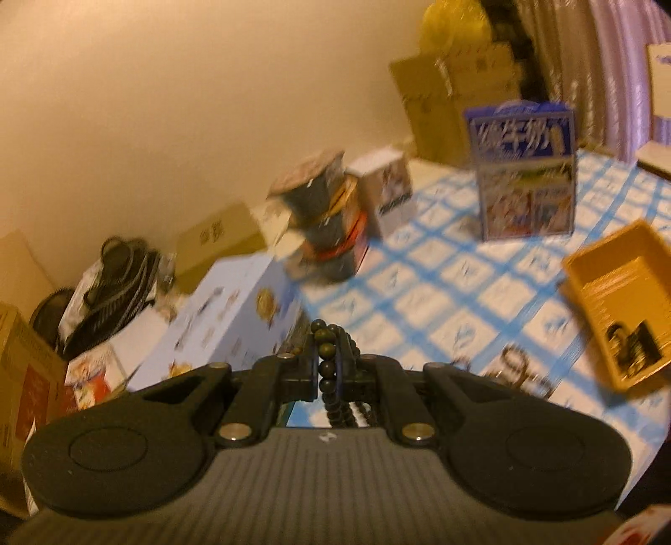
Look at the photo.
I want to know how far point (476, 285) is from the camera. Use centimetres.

I'd estimate 53.8 centimetres.

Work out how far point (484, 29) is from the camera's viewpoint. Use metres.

The camera is 0.966 metres from point (484, 29).

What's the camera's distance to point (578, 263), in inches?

16.2 inches.

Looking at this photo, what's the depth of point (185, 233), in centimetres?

Depth: 111.6 centimetres.

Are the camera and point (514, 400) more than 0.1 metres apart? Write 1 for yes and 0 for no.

0

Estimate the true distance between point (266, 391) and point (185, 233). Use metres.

I get 1.175 metres.

